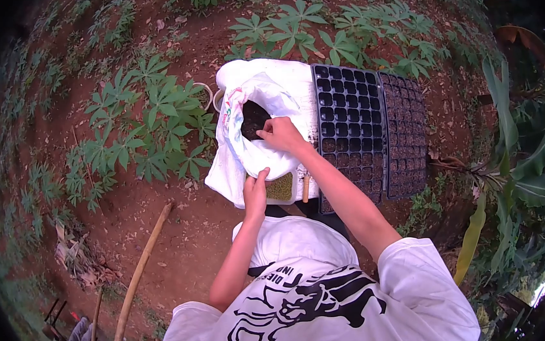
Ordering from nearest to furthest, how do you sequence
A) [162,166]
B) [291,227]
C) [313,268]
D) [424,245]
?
[424,245] → [313,268] → [291,227] → [162,166]

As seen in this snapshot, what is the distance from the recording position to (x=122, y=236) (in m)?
1.326

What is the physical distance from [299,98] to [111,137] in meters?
1.461

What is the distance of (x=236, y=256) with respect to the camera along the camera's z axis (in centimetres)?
39.9

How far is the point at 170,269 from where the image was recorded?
4.655 feet

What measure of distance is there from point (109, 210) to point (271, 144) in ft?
5.334

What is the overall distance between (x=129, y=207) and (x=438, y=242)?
298.4cm

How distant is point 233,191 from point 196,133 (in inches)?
29.80

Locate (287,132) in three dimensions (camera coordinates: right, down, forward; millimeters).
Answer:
(36, -91, 465)

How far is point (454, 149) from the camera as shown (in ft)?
5.313

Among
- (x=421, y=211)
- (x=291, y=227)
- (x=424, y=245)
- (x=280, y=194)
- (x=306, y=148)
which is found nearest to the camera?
(x=424, y=245)

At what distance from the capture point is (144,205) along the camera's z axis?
1331 millimetres

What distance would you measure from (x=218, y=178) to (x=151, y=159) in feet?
1.210

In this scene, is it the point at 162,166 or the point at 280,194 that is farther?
the point at 162,166

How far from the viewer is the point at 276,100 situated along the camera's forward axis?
542mm

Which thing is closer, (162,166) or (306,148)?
(306,148)

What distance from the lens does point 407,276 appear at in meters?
0.189

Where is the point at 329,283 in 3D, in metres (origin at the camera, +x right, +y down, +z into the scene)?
(0.096, 0.192, 0.289)

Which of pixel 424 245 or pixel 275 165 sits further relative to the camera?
pixel 275 165

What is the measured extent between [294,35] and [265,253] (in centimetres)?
78.6

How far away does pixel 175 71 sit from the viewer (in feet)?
3.916

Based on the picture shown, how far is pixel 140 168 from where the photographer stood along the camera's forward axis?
79.2 centimetres

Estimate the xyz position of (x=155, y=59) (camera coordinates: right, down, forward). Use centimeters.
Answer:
(-55.8, -52.8, 71.4)
